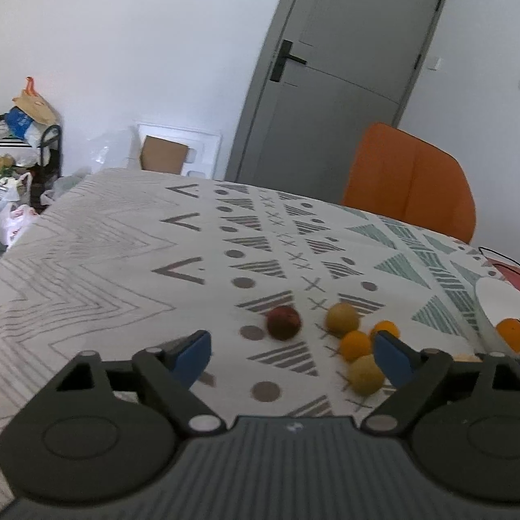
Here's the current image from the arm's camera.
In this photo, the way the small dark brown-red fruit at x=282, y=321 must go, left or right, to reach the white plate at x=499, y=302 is right.
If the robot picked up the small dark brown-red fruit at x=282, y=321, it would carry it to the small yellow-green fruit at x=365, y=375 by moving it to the right in the frame.
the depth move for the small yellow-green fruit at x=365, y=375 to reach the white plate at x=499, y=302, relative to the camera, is farther
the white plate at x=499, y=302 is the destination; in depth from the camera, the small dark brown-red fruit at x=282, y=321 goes farther
